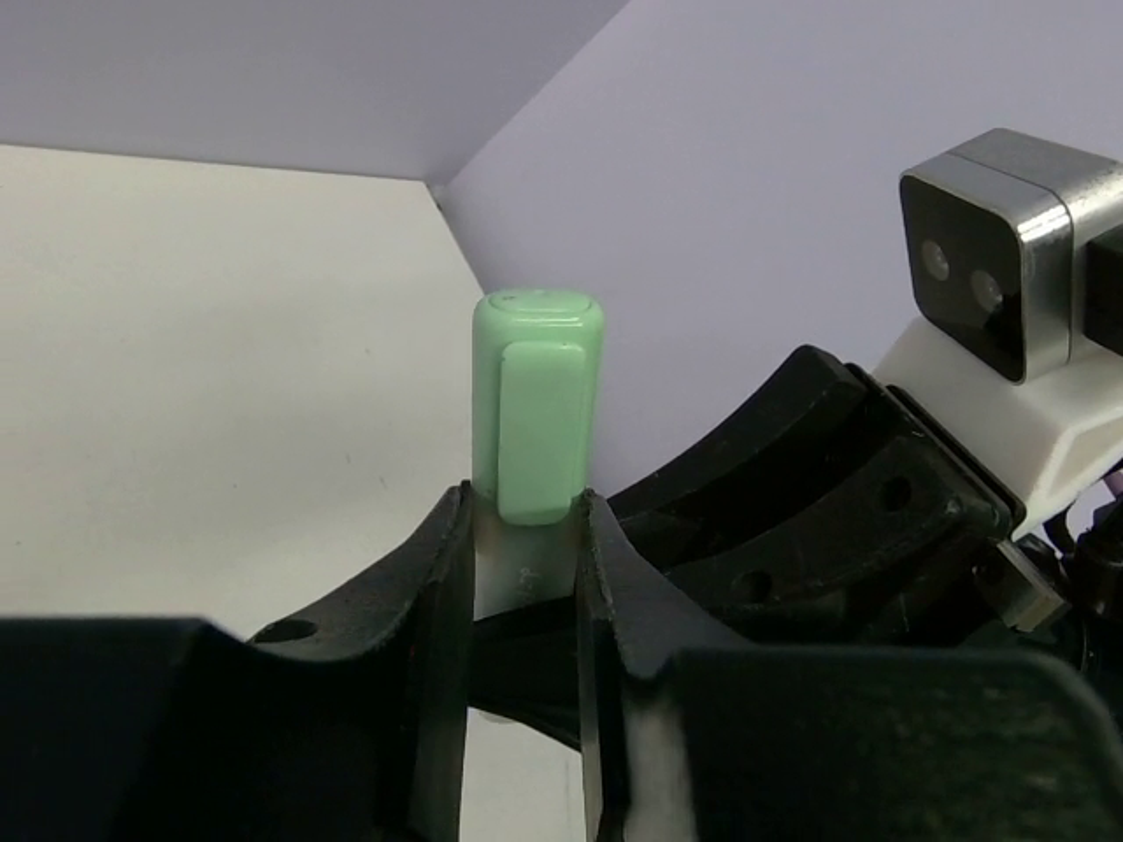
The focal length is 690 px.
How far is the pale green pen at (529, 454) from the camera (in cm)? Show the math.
Real span ~ 2.2 cm
Endpoints: (472, 454), (588, 454)
Apparent span = 588 - 472 = 116 px
Distance from the camera = focal length * real span / apparent span = 690 * 2.2 / 116 = 13.1 cm
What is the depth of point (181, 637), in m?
0.036
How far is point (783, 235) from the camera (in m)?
0.684
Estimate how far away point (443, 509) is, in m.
0.127
